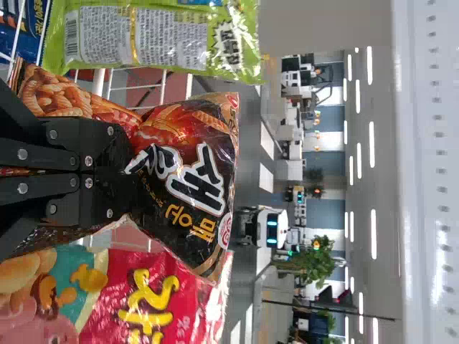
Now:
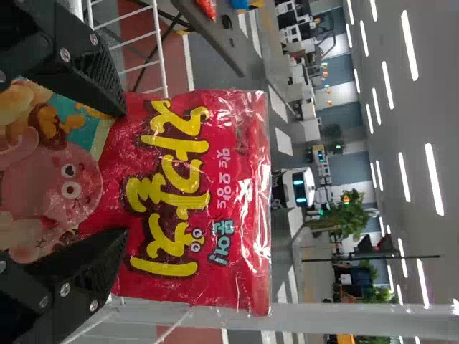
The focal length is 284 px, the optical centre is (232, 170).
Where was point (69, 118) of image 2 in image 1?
[64, 292]
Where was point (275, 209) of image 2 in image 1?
[244, 245]
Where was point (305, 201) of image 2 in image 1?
[276, 242]
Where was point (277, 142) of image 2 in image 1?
[260, 178]
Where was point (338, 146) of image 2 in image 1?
[317, 190]
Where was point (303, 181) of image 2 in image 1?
[276, 223]
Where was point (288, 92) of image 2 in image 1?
[279, 131]
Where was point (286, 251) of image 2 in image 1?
[248, 288]
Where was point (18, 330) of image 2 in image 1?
on the gripper
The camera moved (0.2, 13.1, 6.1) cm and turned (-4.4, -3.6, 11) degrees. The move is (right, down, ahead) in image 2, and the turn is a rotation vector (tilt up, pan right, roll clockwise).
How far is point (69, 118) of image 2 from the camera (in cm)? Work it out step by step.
In image 1: (64, 292)
Lens distortion: small
With the camera's turn undone = (64, 292) rotated by (4.4, 3.6, -11) degrees = (114, 290)
Parallax in y = 290 - 118 = 172 px
Pixels from centre = 290 - 170 = 120 px
Depth = (focal length * move down - pixels from centre * move ahead) / parallax = (284 * 13.1 - 120 * 6.1) / 172 = (3720.4 - 732) / 172 = 2988.4 / 172 = 17.4 cm
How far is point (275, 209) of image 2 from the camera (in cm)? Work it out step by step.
In image 1: (244, 245)
Lens distortion: small
With the camera's turn undone = (244, 245) rotated by (4.4, 3.6, -11) degrees = (273, 217)
Parallax in y = 217 - 209 = 8 px, too small to triangulate
Depth: about 460.2 cm
